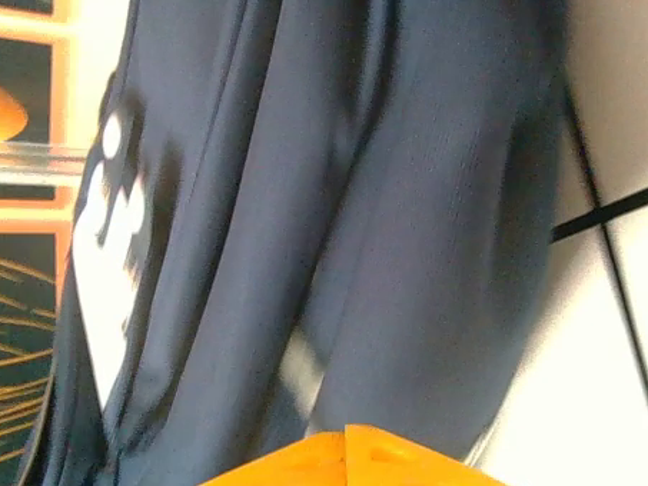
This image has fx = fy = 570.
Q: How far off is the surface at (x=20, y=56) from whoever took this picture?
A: 56.3 cm
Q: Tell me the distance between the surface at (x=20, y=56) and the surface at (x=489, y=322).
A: 57.9 cm
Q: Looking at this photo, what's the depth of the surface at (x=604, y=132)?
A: 13.8 cm
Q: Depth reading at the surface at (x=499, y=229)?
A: 13.7 cm
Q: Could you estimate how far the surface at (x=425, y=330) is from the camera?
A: 14.0 cm
